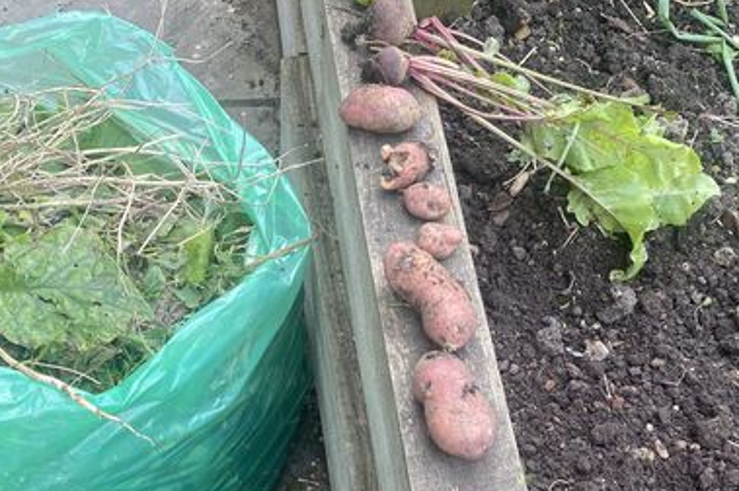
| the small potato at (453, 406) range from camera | 1379 millimetres |
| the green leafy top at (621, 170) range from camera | 1642 millimetres |
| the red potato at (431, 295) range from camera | 1429 millimetres |
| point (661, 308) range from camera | 1655 millimetres |
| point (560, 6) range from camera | 1868 millimetres |
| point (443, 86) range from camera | 1660 millimetres |
